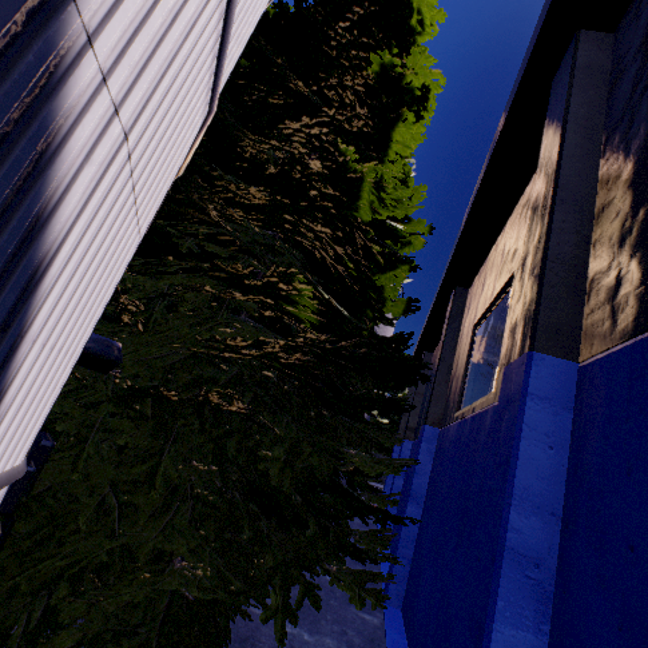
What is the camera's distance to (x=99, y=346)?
177 inches

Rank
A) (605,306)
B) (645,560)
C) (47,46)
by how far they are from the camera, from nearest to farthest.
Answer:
(47,46) → (645,560) → (605,306)

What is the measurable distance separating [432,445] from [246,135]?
35.2ft

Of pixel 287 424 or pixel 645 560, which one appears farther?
pixel 287 424

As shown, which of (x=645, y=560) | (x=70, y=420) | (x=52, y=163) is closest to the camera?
(x=52, y=163)

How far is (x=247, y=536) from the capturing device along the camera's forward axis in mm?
6036

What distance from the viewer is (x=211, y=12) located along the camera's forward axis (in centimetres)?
232

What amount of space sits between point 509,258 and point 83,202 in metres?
9.11

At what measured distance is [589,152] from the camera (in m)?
5.12

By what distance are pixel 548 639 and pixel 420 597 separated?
287 inches

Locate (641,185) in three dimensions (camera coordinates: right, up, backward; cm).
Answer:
(303, 133, -385)

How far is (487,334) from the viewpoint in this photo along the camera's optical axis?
34.4 ft

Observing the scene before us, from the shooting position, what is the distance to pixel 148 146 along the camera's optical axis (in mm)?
2361

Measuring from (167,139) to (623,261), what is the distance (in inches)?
161

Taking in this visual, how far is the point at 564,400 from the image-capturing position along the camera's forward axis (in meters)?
4.34

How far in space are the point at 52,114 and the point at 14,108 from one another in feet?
0.60

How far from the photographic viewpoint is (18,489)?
14.1 feet

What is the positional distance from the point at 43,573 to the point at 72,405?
6.29 ft

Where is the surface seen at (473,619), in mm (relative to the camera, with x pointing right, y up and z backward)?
(1442, -2779, -4327)

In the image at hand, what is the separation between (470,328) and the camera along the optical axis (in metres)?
12.5

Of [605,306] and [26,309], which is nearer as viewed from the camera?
[26,309]

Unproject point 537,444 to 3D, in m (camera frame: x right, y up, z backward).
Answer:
(2.11, -1.15, -4.26)

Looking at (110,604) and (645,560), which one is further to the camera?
(110,604)
